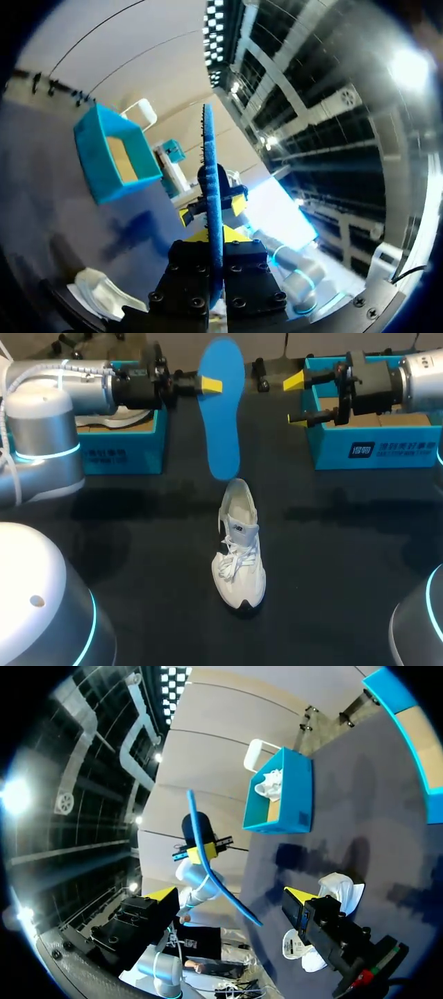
Work out how far the insole @ (x=209, y=871) is from the camera's viewpoint. -> 189 millimeters
what depth is the point at (x=196, y=750) at -> 1659 millimeters
What is the distance between the camera and the point at (x=315, y=799)? -> 447 millimeters
Looking at this photo, what's the depth of the point at (x=311, y=746)? -> 1485 millimeters
depth of the point at (x=235, y=822) -> 1884 millimeters
